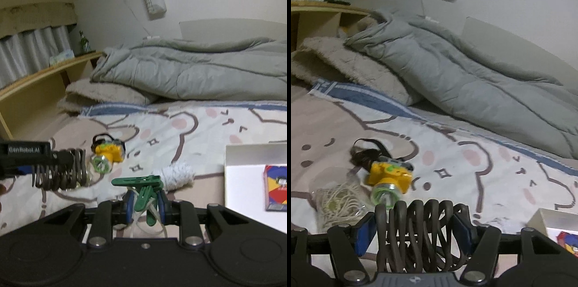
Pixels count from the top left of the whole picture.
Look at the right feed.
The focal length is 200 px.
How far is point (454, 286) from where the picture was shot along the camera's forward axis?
51 mm

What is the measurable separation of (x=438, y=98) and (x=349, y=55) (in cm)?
32.3

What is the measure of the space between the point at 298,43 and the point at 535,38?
52.16 inches

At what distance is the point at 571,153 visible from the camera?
743mm

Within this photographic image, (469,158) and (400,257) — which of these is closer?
(400,257)

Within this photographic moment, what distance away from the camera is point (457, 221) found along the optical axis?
4.80 inches

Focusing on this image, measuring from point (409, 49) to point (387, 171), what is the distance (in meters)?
0.452

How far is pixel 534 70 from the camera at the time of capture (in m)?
1.012

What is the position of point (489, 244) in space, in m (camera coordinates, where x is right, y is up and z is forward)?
(0.025, -0.043, 0.080)

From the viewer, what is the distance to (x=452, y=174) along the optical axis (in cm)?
42.4

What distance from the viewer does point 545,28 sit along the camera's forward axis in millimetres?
967

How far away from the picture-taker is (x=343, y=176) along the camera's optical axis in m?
0.319

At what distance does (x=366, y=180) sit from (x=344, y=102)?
0.275 m

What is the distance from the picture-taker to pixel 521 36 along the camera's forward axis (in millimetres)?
1023

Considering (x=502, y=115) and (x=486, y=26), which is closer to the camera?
(x=502, y=115)

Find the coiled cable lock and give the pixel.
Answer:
(419, 232)

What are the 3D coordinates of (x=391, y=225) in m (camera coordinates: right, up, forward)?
(-0.028, -0.053, 0.123)

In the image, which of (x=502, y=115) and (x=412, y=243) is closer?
(x=412, y=243)

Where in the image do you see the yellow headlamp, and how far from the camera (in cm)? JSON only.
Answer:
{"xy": [389, 178], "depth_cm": 31.9}
